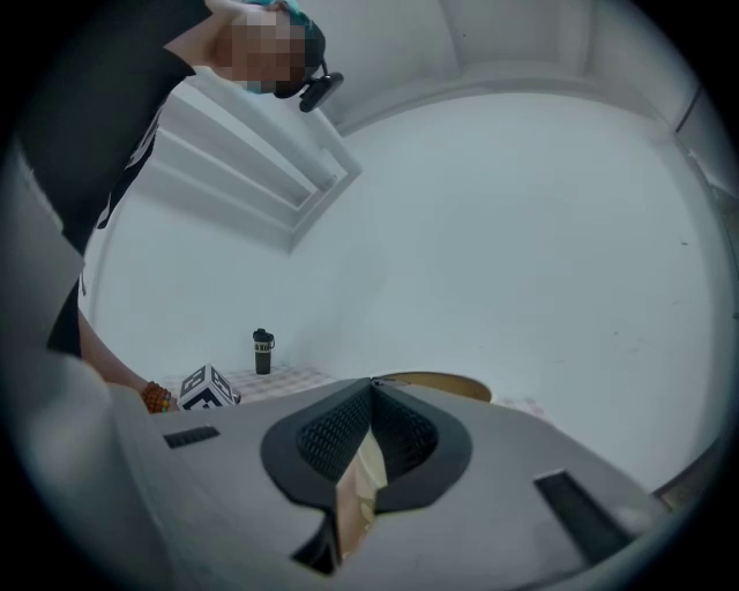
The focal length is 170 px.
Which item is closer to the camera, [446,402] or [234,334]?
[446,402]

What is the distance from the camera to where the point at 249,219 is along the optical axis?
0.863 meters

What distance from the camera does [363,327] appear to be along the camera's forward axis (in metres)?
0.747

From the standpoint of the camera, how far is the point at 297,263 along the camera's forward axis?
1029mm

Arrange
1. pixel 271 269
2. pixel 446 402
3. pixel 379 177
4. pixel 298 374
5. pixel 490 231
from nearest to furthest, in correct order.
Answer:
pixel 446 402, pixel 490 231, pixel 298 374, pixel 379 177, pixel 271 269

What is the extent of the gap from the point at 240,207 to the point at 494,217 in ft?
4.176

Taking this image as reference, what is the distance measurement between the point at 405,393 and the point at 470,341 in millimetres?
572

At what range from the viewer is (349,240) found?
86.1cm

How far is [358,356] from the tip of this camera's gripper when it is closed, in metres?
0.667

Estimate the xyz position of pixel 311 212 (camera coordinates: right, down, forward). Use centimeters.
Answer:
(-39.4, -52.3, 105.5)

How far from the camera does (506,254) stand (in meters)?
0.530

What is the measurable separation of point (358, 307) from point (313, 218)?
67.2 centimetres

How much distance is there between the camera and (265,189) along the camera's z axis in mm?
936

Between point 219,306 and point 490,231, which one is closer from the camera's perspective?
point 490,231

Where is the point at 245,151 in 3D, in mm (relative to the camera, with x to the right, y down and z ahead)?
(-705, -789, 688)

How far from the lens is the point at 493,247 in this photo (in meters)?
0.554

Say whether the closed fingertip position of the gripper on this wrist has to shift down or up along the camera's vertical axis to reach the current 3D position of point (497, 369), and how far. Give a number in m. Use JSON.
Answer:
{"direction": "down", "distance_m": 0.210}

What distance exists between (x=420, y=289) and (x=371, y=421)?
60.0 centimetres

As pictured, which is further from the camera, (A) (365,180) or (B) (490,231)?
(A) (365,180)

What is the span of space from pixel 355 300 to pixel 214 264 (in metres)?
0.742

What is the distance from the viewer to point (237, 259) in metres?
0.804

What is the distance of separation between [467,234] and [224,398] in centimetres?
81.0

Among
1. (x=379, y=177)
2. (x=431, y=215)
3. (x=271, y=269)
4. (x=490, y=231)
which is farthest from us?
(x=271, y=269)

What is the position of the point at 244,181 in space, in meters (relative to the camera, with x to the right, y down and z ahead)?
(-0.767, -0.669, 0.810)

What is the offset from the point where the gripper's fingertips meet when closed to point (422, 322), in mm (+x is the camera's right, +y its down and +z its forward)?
(198, 61, 528)

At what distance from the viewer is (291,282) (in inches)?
40.51

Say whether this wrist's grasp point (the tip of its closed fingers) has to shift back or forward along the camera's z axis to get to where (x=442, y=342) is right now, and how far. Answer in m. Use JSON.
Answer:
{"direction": "forward", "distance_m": 0.481}
